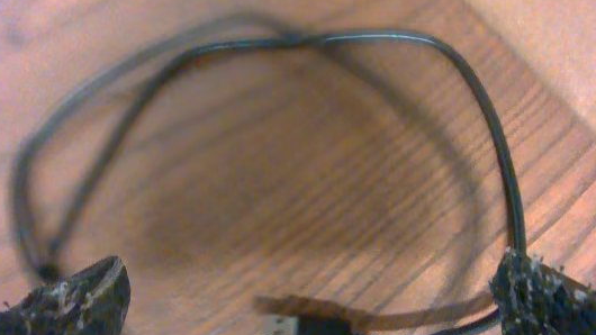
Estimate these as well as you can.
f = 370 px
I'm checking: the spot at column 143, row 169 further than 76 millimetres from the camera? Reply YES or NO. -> YES
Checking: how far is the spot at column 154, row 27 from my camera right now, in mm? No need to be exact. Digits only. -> 168
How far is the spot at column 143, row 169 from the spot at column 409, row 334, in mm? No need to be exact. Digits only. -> 125
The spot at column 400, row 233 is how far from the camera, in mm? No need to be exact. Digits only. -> 148
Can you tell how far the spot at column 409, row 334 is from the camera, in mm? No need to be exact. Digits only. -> 139
